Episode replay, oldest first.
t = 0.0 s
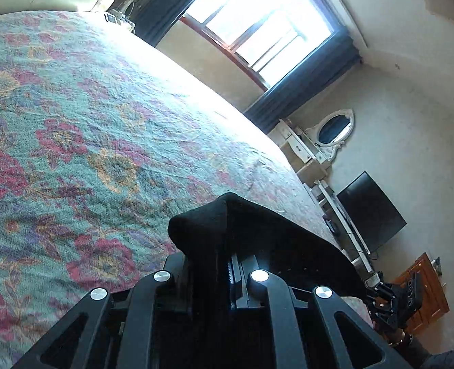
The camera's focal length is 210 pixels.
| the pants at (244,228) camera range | 0.13 m. |
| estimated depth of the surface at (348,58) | 2.71 m. |
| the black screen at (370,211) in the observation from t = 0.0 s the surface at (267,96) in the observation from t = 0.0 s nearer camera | The black screen at (370,211) in the observation from t = 0.0 s. |
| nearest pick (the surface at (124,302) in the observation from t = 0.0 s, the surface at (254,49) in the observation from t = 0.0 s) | The surface at (124,302) in the observation from t = 0.0 s. |
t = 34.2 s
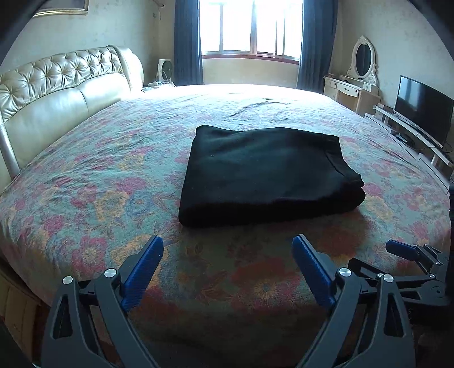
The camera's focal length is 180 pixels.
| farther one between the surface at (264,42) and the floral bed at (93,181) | The surface at (264,42). |
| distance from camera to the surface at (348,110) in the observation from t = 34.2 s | 1.02 m. |
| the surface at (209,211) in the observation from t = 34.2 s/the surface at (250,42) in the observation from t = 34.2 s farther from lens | The surface at (250,42) in the observation from t = 34.2 s. |
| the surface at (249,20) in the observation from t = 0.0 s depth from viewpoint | 2.41 m. |
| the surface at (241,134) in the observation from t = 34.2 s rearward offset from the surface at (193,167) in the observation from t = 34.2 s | 0.07 m. |
